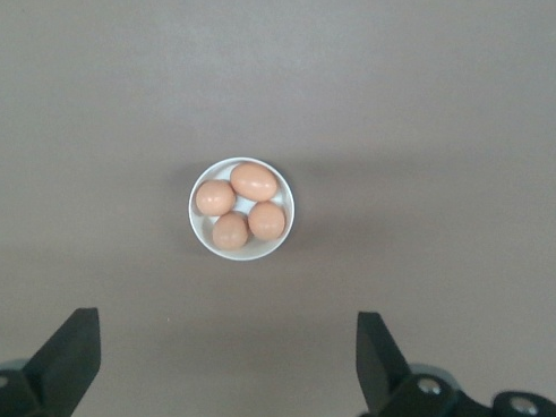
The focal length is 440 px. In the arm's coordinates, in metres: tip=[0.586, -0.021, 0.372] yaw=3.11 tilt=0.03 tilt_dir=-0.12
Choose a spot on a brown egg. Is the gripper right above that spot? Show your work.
Brown egg: pixel (254, 183)
Going straight down, the gripper lands at: (257, 182)
Error right in the image ~ -0.004 m
Error up in the image ~ 0.000 m
Image right, in the arm's axes = (cos(yaw), sin(yaw)) = (cos(3.11), sin(3.11)) = (-1.000, 0.032)
Image up, in the arm's axes = (-sin(yaw), cos(yaw)) = (-0.032, -1.000)
Move = error right * image right + error up * image up = -0.004 * (-1.000, 0.032) + 0.000 * (-0.032, -1.000) = (0.004, 0.000) m
New position = tip + move = (0.586, -0.021) + (0.004, 0.000) = (0.590, -0.021) m
Length of the move = sqrt(0.004**2 + 0.000**2) = 0.004 m
Lined up (within 0.02 m)? 0.004 < 0.02, so yes
